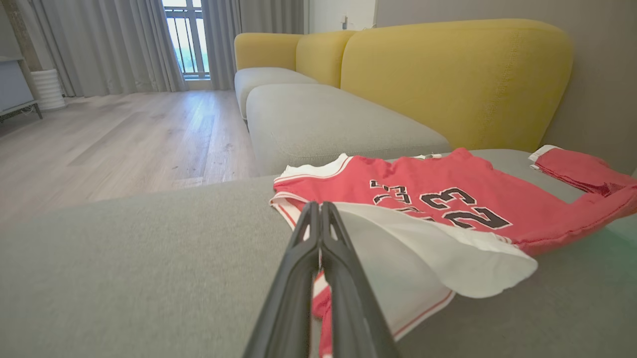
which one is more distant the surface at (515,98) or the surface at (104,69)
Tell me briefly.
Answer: The surface at (104,69).
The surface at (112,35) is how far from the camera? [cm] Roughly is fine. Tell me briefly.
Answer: 263 cm, roughly.
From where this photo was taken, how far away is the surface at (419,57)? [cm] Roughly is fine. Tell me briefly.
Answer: Around 89 cm.
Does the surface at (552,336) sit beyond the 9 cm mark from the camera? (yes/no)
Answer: yes
